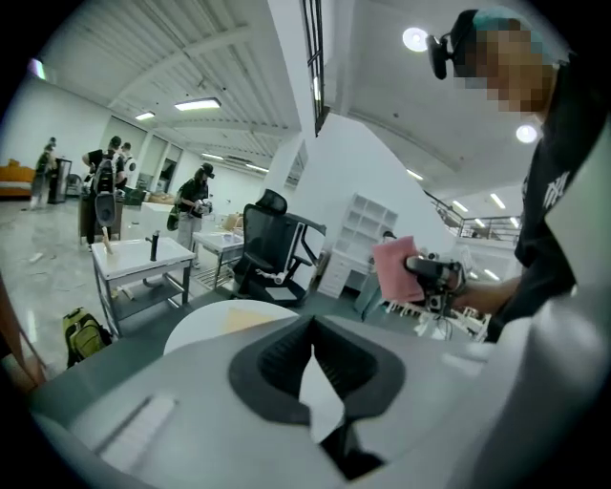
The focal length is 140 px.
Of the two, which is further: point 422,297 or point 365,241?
point 365,241

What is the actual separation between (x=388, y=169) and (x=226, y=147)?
5.100 m

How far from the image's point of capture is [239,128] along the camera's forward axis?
2.482 meters

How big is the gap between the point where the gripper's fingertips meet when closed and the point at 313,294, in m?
2.381

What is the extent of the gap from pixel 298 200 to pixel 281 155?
3.276ft

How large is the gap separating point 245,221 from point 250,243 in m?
0.198

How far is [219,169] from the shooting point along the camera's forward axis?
4749mm

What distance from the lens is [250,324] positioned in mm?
371

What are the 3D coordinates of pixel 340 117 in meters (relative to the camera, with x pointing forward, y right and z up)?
(2.707, 0.689, 2.970)

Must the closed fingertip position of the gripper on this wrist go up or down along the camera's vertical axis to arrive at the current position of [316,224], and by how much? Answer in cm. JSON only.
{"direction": "up", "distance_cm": 27.9}

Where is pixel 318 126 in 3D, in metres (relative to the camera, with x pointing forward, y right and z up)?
(2.929, 0.176, 2.865)

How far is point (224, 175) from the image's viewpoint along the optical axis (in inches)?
188.28

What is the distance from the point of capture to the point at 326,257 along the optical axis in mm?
2669

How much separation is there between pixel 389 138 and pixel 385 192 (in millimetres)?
4212

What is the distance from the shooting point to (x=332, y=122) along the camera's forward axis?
2735 millimetres

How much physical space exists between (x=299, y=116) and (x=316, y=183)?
1331 mm

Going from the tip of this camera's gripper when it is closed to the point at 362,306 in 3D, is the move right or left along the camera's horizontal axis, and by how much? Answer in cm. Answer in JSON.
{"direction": "right", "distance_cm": 84.1}

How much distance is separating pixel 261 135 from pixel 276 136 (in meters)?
0.390

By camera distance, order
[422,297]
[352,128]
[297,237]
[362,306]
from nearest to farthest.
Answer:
[422,297]
[297,237]
[362,306]
[352,128]

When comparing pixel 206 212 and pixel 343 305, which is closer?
pixel 206 212

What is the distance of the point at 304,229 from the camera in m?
1.639

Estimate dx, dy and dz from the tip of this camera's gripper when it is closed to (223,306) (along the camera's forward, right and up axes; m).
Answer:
(0.329, -0.318, -0.171)

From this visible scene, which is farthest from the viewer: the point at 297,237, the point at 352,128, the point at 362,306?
the point at 352,128

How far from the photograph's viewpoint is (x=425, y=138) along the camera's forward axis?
3.867 metres

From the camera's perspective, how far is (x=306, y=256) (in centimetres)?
169.6

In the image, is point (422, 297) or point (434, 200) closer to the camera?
point (422, 297)

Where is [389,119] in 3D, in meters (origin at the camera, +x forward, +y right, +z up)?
(3.929, 2.938, 4.613)
